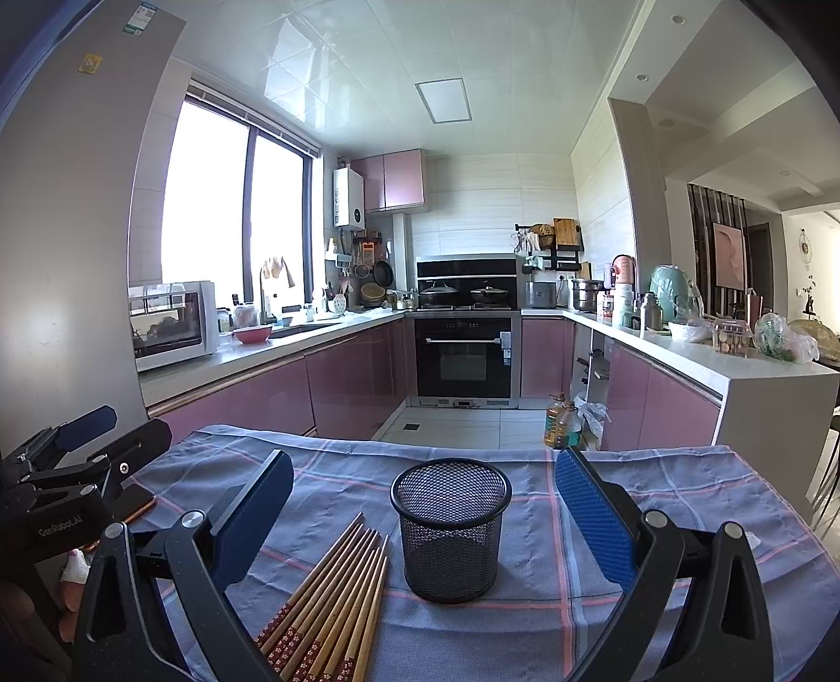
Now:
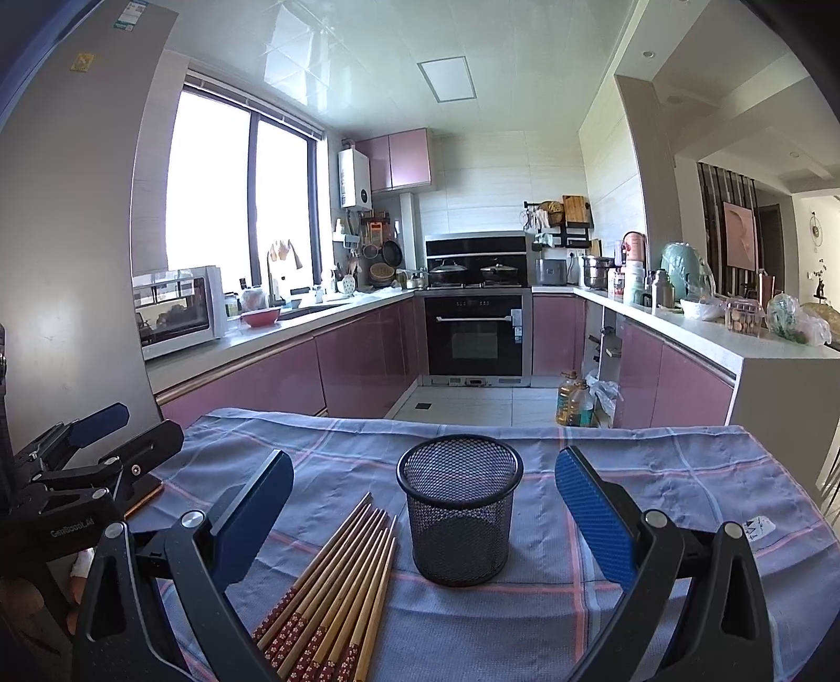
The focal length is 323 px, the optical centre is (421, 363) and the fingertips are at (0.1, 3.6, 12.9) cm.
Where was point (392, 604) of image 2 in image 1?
[385, 620]
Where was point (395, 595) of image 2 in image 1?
[387, 612]
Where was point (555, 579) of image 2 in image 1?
[542, 596]
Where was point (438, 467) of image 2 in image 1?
[429, 490]
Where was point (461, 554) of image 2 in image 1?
[452, 572]
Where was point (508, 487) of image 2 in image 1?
[498, 508]
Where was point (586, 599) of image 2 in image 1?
[573, 614]
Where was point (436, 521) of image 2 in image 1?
[427, 540]
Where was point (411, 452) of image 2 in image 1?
[404, 475]
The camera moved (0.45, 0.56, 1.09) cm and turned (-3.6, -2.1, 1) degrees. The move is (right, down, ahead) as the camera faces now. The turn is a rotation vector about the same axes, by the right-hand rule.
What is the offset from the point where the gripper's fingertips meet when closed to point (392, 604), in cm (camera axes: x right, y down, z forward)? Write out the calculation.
Match in image 1: (385, 620)
Lens distortion: too large to triangulate
Estimated depth ≈ 20.0 cm
Right of the camera ≈ -2.2 cm
Down from the camera ≈ 18.9 cm
Offset = (right, down, depth) - fingertips = (-2.2, 18.9, 20.0) - (0.1, 3.6, 12.9) = (-2.3, 15.3, 7.1) cm
If I closed now, would that point be between the fingertips? no
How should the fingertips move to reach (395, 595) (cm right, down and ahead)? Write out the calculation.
Match in image 1: (387, 612)
Lens distortion: too large to triangulate
Estimated depth ≈ 20.9 cm
Right of the camera ≈ -2.1 cm
Down from the camera ≈ 18.6 cm
Offset = (right, down, depth) - fingertips = (-2.1, 18.6, 20.9) - (0.1, 3.6, 12.9) = (-2.2, 15.0, 8.0) cm
If I closed now, would that point be between the fingertips? no
